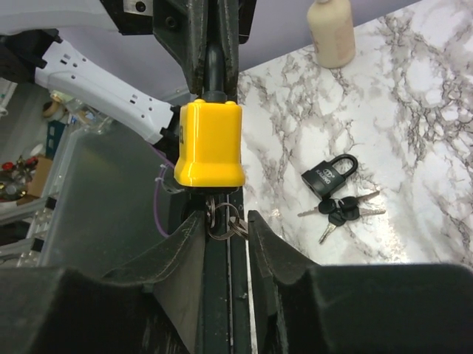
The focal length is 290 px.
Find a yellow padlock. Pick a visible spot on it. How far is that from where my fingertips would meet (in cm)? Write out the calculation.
Where the fingertips would meet: pixel (226, 216), depth ≈ 14.9 cm
Yellow padlock: pixel (209, 144), depth ≈ 11.6 cm
Forward = object depth - fingertip depth = 11.6 - 14.9 = -3.3 cm
Right of the fingertips ≈ -0.5 cm
Down from the fingertips ≈ -3.3 cm
Distance = √(forward² + right² + down²) = √((-3.3)² + (-0.5)² + (-3.3)²) = 4.7 cm
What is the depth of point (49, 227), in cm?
74.3
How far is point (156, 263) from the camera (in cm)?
8.2
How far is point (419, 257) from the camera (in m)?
0.38
